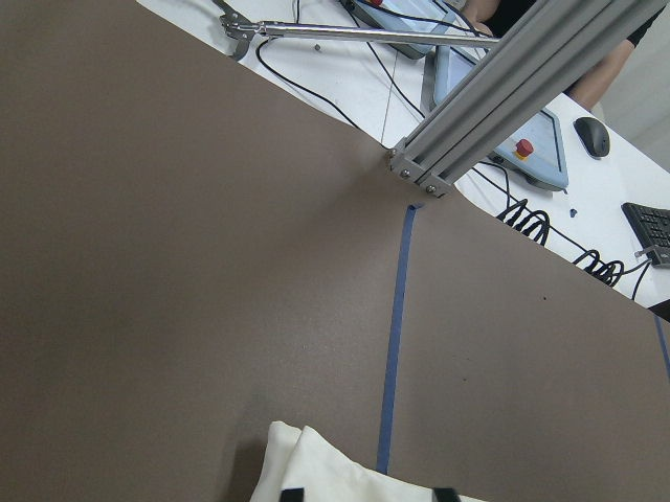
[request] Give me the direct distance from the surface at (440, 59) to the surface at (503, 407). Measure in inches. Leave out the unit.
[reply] 25.7
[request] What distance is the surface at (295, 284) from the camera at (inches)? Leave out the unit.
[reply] 14.6
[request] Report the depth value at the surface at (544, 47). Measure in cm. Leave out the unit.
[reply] 37.3
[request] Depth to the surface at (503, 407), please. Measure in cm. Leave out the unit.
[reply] 42.2
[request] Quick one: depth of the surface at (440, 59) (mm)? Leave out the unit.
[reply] 865
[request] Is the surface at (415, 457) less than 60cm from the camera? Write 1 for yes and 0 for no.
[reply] 1
